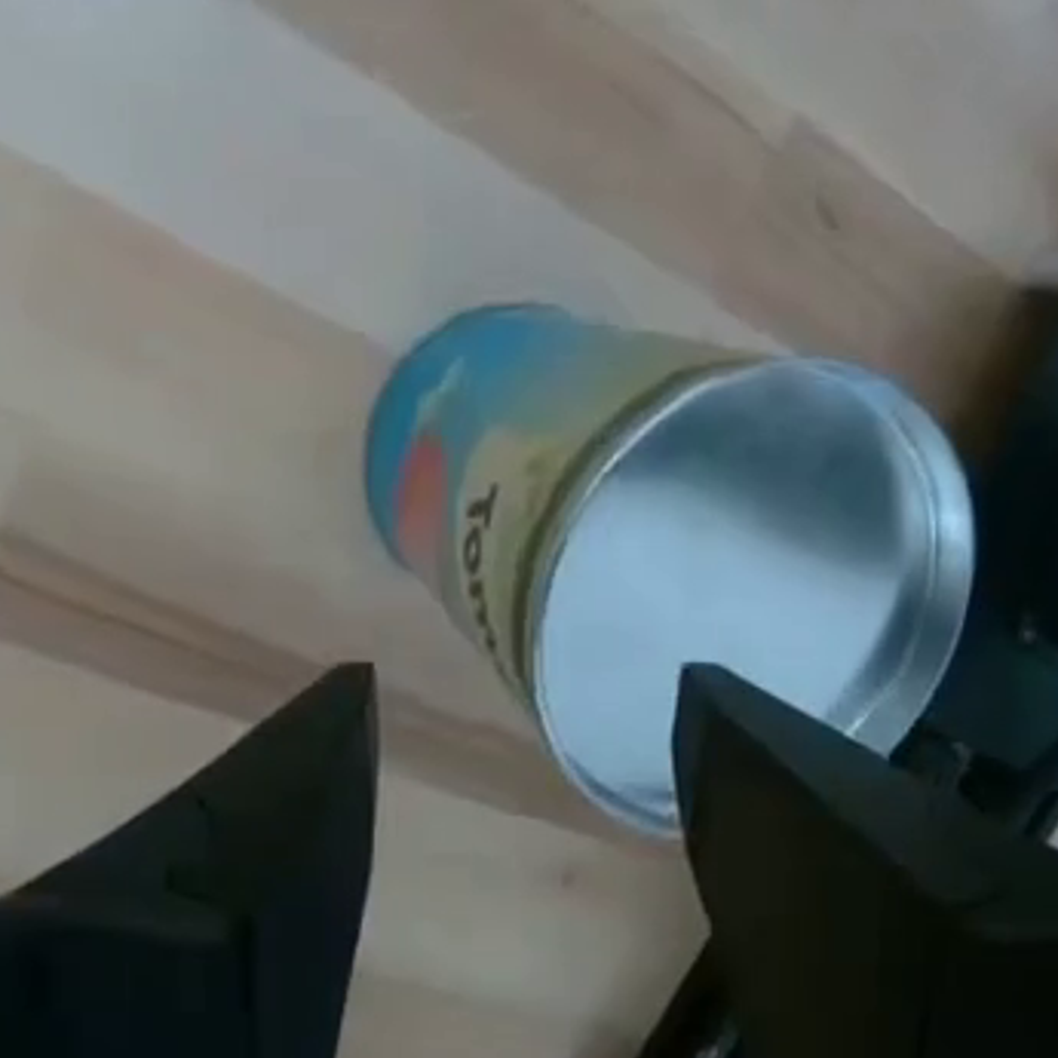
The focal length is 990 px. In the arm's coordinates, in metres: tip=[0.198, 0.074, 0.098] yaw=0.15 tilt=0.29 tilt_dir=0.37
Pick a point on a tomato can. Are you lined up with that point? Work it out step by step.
Tomato can: at (673, 550)
Where the gripper would land: (482, 637)
Gap right in the image ≈ 0.022 m
Gap up in the image ≈ 0.012 m
Image right, in the arm's axes = (cos(yaw), sin(yaw)) = (cos(0.15), sin(0.15)) = (0.989, 0.149)
Image up, in the arm's axes = (-sin(yaw), cos(yaw)) = (-0.149, 0.989)
Move = gap right * image right + gap up * image up = 0.022 * (0.989, 0.149) + 0.012 * (-0.149, 0.989) = (0.020, 0.015) m
New position = tip + move = (0.198, 0.074) + (0.020, 0.015) = (0.218, 0.089) m
Length of the move = sqrt(0.020^2 + 0.015^2) = 0.025 m
Lined up (within 0.02 m)? 0.025 >= 0.02, so no
